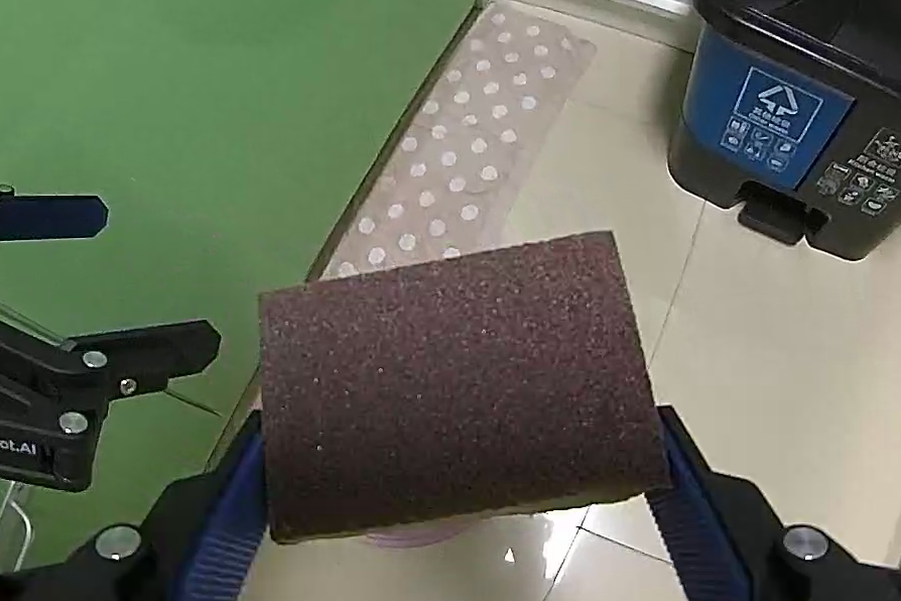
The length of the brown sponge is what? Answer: I'd say 2.7 inches.
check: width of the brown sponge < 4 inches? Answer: yes
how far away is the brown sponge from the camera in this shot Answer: Its depth is about 4.1 inches.
